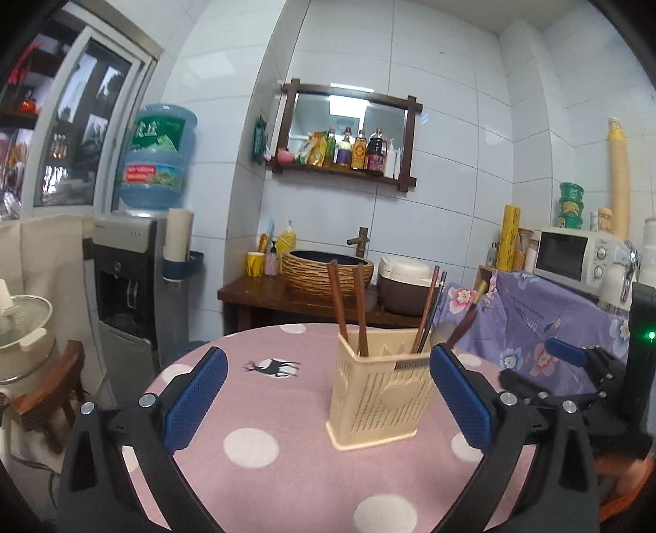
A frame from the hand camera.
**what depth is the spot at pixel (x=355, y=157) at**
~1130 millimeters

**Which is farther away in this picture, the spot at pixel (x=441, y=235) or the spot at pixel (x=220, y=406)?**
The spot at pixel (x=441, y=235)

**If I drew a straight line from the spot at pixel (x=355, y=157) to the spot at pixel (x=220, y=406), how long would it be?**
~1159 millimeters

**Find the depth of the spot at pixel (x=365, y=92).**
~1078 millimeters

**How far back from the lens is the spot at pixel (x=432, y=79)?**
~1082 millimeters

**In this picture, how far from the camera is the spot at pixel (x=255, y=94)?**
~799 millimeters

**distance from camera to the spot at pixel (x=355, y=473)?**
~237 millimeters

